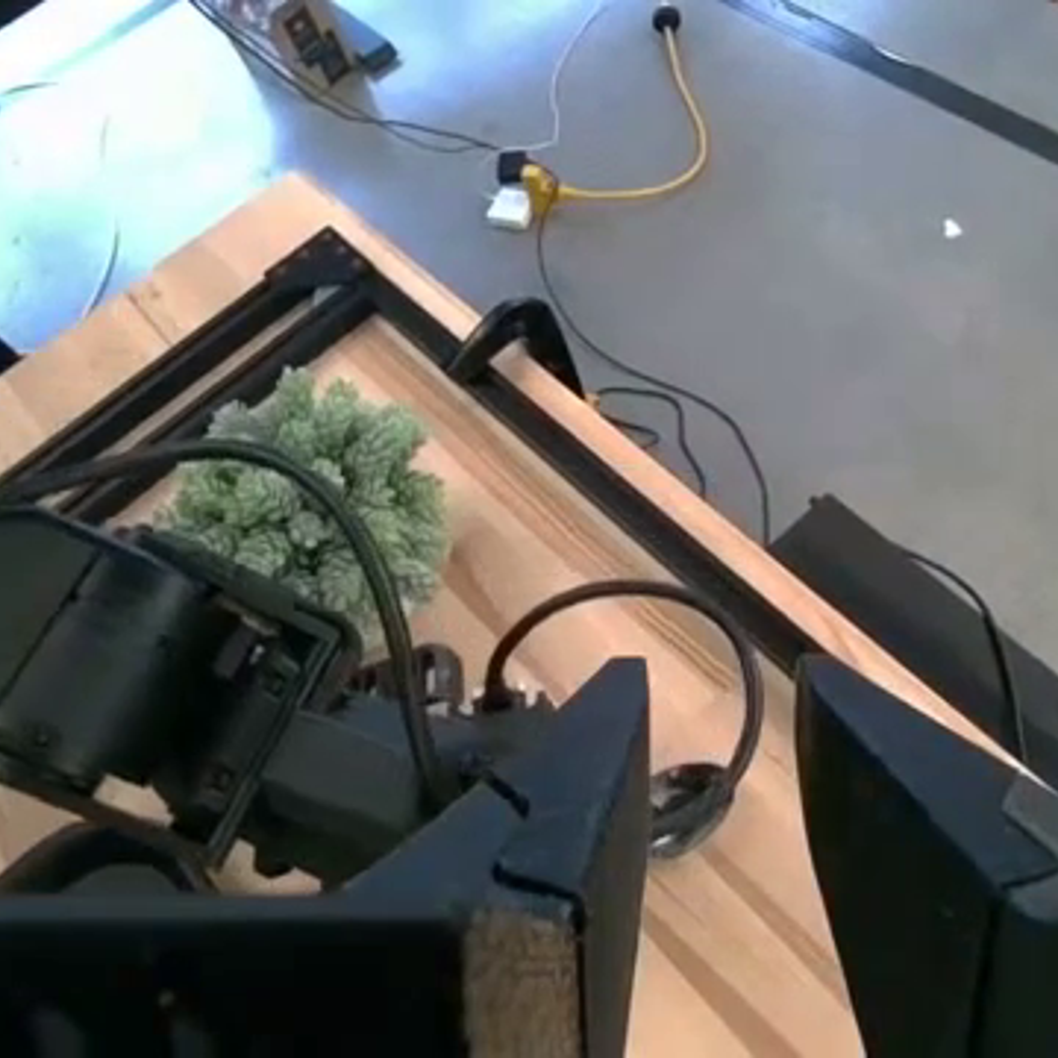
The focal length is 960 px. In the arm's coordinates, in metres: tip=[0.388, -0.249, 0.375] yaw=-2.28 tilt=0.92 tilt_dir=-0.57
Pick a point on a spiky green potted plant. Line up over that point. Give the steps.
Spiky green potted plant: pixel (242, 512)
Going straight down, the gripper lands at: (813, 1011)
Offset right in the image ≈ -0.242 m
Offset up in the image ≈ 0.199 m
Image right, in the arm's axes = (cos(yaw), sin(yaw)) = (cos(-2.28), sin(-2.28)) = (-0.651, -0.759)
Image up, in the arm's axes = (-sin(yaw), cos(yaw)) = (0.759, -0.651)
Move = offset right * image right + offset up * image up = -0.242 * (-0.651, -0.759) + 0.199 * (0.759, -0.651) = (0.309, 0.054) m
New position = tip + move = (0.388, -0.249) + (0.309, 0.054) = (0.697, -0.195) m
Distance to move = sqrt(0.309^2 + 0.054^2) = 0.314 m
Lined up already (within 0.02 m)? 0.314 >= 0.02, so no
